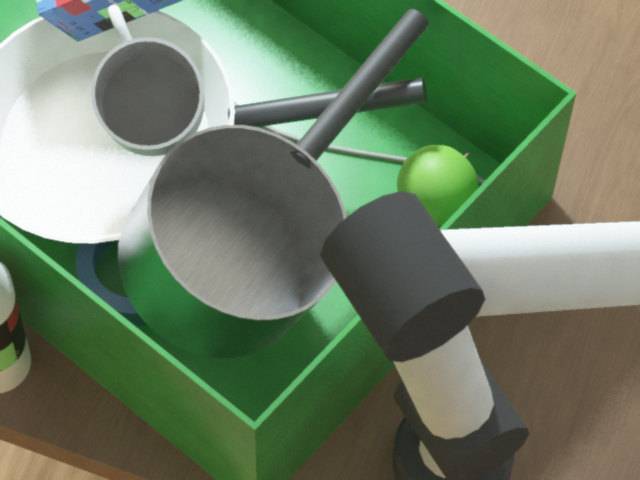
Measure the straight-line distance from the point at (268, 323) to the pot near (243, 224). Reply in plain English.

The direct distance between the point at (268, 323) and the pot near (243, 224) works out to 0.15 meters.

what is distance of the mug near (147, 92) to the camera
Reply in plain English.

The depth of the mug near (147, 92) is 1.67 meters.

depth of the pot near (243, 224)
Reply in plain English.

From where the picture was taken, the pot near (243, 224) is about 1.68 meters away.

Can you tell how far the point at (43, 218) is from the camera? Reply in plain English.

The point at (43, 218) appears at a camera distance of 1.73 meters.

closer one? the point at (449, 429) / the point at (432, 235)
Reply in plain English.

Of the two, the point at (449, 429) and the point at (432, 235), the one nearest the camera is the point at (432, 235).

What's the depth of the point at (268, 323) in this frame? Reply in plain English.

In this image, the depth of the point at (268, 323) is roughly 1.56 meters.

